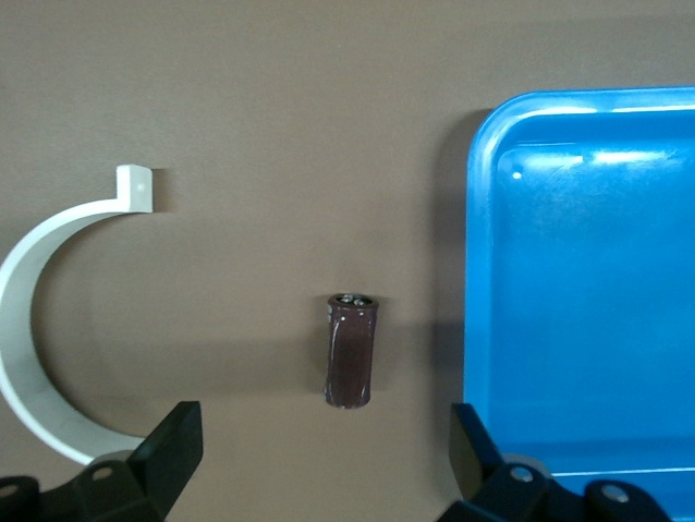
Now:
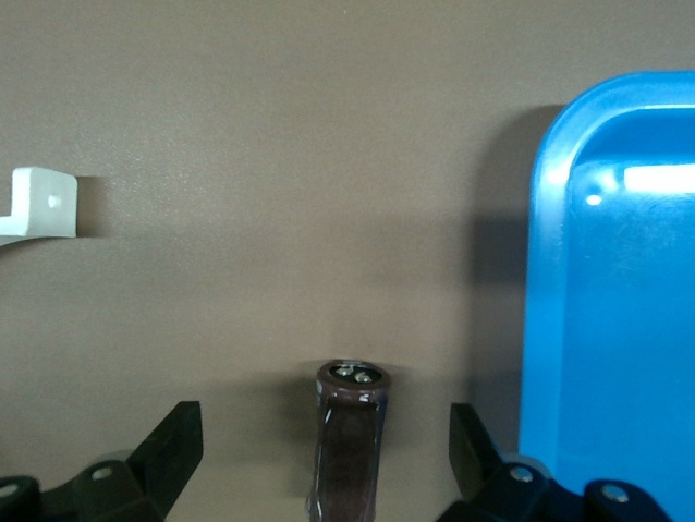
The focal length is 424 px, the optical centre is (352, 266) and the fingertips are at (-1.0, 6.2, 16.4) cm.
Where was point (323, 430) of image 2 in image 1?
[333, 337]
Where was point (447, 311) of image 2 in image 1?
[416, 258]
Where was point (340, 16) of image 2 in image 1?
[335, 49]
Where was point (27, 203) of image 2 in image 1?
[128, 189]
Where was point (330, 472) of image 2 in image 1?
[339, 365]
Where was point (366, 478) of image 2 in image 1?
[363, 370]
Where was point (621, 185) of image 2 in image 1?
[536, 164]
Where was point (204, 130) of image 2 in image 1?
[241, 132]
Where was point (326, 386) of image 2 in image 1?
[334, 308]
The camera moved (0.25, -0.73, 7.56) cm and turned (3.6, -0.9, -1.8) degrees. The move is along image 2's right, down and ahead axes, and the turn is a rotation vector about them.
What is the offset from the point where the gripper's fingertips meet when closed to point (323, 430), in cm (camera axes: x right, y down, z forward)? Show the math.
In image 1: (333, 337)
Lens distortion: small
With the camera's turn undone = (333, 337) rotated by (-3.6, 0.9, 1.8) degrees = (337, 364)
Shift in y = 364 − 430 = -66 px
Pixels from centre = 364 − 266 = 98 px
Depth = (focal length × move down − pixels from centre × move ahead) ÷ shift = (424 × (-0.73) − 98 × 7.56) ÷ (-66) = (-309.52 − 740.88) ÷ (-66) = -1050.4 ÷ (-66) = 15.9 cm
Right of the camera = (x − centre x) × depth ÷ focal length = (323 − 352) × 15.9 ÷ 424 = -1.1 cm
Down from the camera = (y − centre y) × depth ÷ focal length = (430 − 266) × 15.9 ÷ 424 = 6.1 cm
From the fingertips = (right, down, depth) − fingertips = (-1.1, 6.1, 15.9) − (-1.0, 6.2, 16.4) = (-0.1, -0.1, -0.5) cm
If I closed now, would that point be between the fingertips? yes
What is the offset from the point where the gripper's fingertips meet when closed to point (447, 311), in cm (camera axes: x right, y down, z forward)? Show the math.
In image 1: (416, 258)
Lens distortion: small
With the camera's turn undone = (416, 258) rotated by (-3.6, 0.9, 1.8) degrees = (423, 287)
Shift in x = 423 − 447 = -24 px
Pixels from centre = 423 − 352 = 71 px
Depth = (focal length × move right − pixels from centre × move ahead) ÷ shift = (424 × 0.25 − 71 × 7.56) ÷ (-24) = (106 − 536.76) ÷ (-24) = -430.76 ÷ (-24) = 17.9 cm
Right of the camera = (x − centre x) × depth ÷ focal length = (447 − 352) × 17.9 ÷ 424 = 4.0 cm
Down from the camera = (y − centre y) × depth ÷ focal length = (311 − 266) × 17.9 ÷ 424 = 1.9 cm
From the fingertips = (right, down, depth) − fingertips = (4.0, 1.9, 17.9) − (-1.0, 6.2, 16.4) = (5.0, -4.3, 1.5) cm
If I closed now, would that point be between the fingertips? no
